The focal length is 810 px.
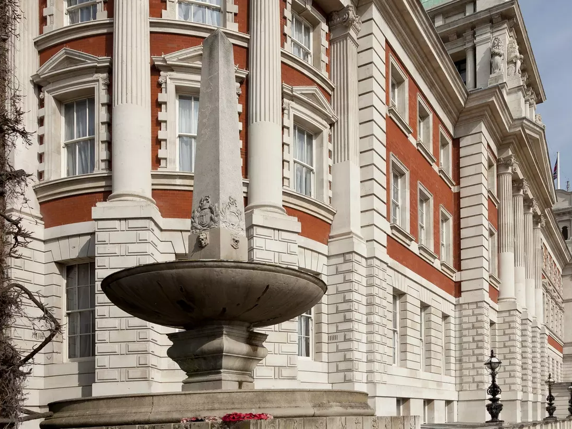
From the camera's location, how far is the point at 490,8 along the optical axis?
1595 inches

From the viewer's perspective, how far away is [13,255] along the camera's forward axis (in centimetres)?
1855

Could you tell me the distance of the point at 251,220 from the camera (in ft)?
62.3

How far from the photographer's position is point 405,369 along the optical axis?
90.0ft

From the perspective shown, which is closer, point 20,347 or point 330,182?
point 20,347

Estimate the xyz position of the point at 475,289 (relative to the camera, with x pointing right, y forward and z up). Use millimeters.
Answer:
(8204, 34888, -3259)

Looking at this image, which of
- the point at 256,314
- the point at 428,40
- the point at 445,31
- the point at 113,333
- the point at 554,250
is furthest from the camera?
the point at 554,250

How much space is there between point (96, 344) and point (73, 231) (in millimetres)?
2855

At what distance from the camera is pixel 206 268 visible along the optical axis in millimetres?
9858

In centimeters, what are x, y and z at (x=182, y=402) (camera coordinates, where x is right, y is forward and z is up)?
(-120, 939, -220)

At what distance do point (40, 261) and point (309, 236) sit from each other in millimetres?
7141

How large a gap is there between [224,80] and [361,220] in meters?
12.9

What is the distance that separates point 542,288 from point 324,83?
116 feet

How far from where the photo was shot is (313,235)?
22.3m

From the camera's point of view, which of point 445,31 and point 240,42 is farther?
point 445,31

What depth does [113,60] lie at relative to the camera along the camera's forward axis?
61.8 ft

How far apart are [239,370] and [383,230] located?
14.6 m

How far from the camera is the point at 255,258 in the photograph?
62.2 feet

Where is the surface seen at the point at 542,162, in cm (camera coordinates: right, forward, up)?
(1522, 4774, 306)

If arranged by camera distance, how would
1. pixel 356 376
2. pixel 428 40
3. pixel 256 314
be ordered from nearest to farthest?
pixel 256 314 < pixel 356 376 < pixel 428 40

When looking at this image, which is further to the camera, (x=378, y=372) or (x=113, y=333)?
(x=378, y=372)

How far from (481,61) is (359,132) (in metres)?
17.5

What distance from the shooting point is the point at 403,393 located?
26.2 metres
